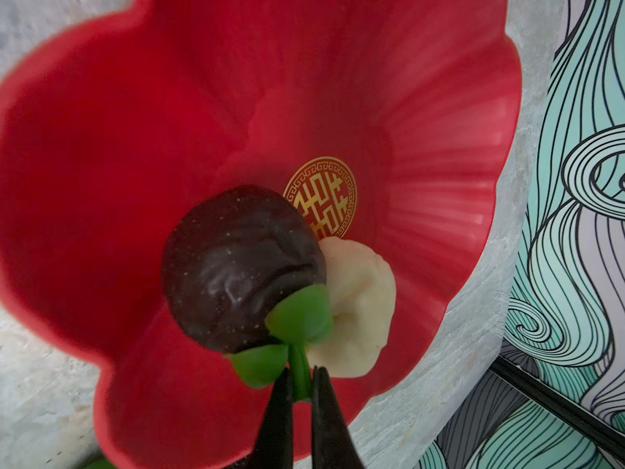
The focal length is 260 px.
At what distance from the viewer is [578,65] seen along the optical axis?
30.0 cm

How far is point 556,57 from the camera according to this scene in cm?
30.8

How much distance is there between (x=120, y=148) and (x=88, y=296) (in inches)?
1.59

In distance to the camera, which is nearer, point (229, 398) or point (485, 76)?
point (229, 398)

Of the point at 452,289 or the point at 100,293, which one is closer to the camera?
the point at 100,293

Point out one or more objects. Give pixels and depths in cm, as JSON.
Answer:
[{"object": "cream pear", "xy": [358, 300], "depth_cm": 11.6}, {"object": "dark mangosteen", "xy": [240, 268], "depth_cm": 7.6}, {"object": "red scalloped fruit bowl", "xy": [99, 170], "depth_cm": 6.9}]

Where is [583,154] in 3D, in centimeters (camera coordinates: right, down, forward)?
(33.6, -9.3, 34.0)

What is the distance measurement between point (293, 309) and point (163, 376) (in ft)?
0.21

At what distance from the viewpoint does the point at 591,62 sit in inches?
11.52

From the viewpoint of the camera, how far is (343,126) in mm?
155

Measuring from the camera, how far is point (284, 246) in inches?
3.29

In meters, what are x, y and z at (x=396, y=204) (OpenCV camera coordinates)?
(0.063, -0.022, 0.203)

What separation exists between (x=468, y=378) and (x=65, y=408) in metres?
0.61

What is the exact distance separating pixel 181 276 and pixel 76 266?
0.087 ft

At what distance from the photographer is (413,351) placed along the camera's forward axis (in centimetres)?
20.5

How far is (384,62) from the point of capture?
0.469ft

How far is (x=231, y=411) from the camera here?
0.13 m

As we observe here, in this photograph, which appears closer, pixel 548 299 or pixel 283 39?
pixel 283 39
